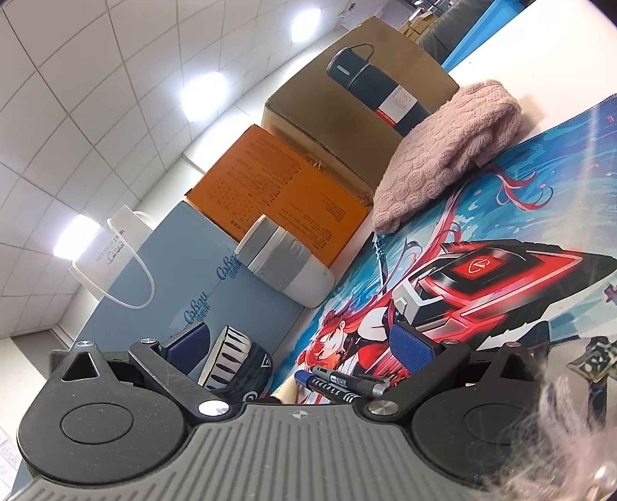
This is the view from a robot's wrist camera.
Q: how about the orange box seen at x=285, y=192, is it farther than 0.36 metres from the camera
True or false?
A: True.
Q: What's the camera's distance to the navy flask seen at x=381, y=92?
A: Seen from the camera, the navy flask seen at x=381, y=92 lies at a depth of 38.0 centimetres.
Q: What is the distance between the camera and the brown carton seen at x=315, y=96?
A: The depth of the brown carton seen at x=315, y=96 is 46.9 centimetres.
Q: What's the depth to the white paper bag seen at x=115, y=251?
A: The white paper bag seen at x=115, y=251 appears at a camera distance of 42.0 centimetres.
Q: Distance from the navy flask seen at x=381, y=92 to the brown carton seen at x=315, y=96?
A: The direct distance between the brown carton seen at x=315, y=96 and the navy flask seen at x=381, y=92 works out to 13.8 centimetres.
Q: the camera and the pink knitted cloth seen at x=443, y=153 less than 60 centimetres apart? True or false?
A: True.
